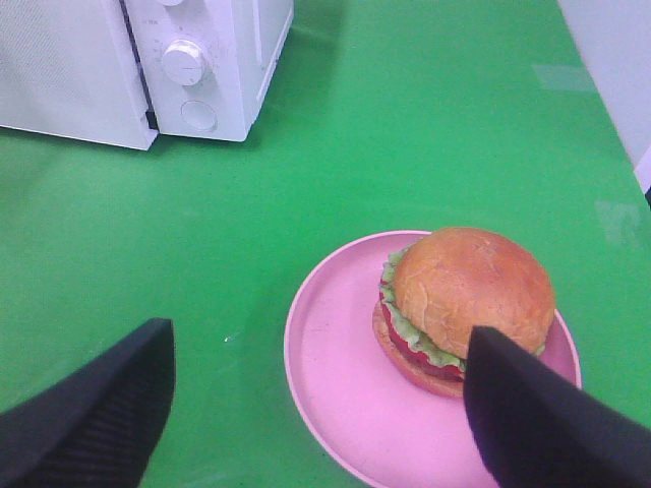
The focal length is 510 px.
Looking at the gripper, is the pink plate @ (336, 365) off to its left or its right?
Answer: Right
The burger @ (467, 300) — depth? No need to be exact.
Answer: 313 mm
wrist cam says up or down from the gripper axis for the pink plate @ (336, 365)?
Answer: Down
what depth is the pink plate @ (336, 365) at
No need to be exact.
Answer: 379 mm
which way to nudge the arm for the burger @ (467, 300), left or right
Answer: Right
